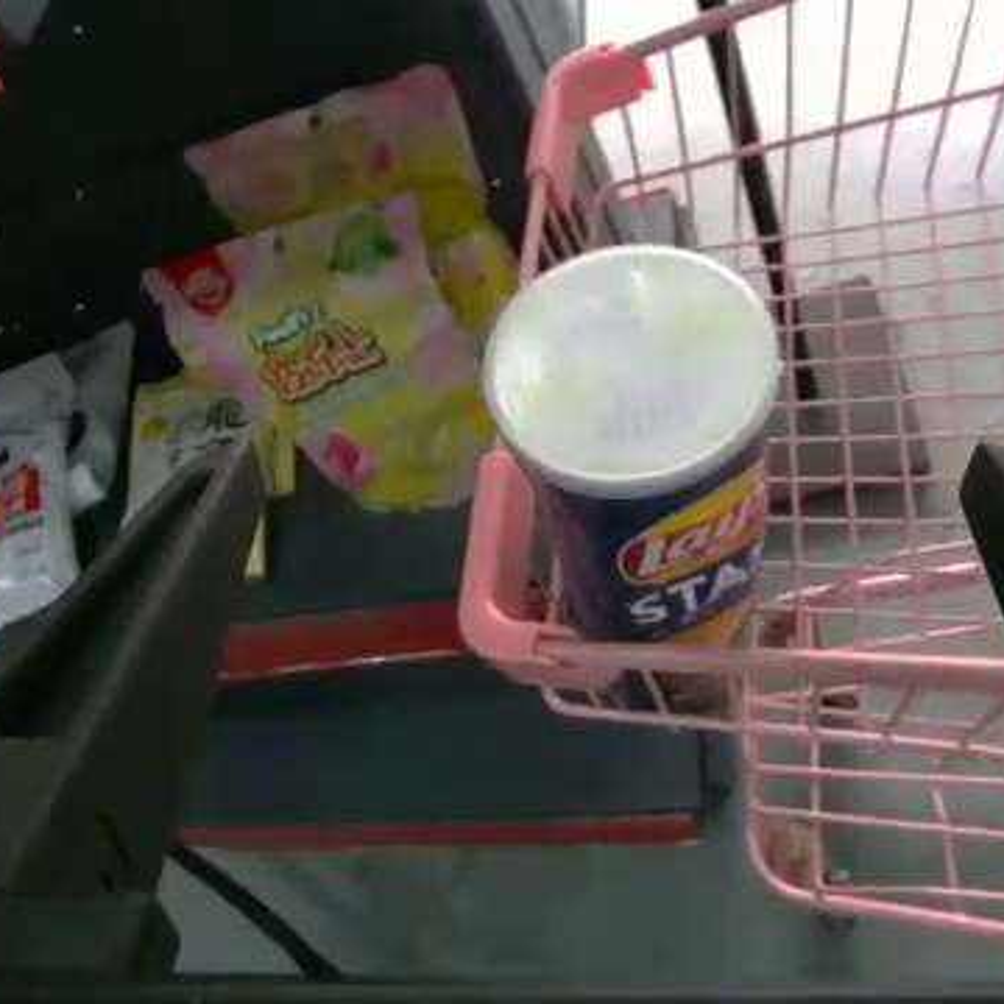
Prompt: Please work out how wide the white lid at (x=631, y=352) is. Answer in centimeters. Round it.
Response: about 7 cm

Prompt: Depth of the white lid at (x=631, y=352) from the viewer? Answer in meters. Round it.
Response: about 0.20 m

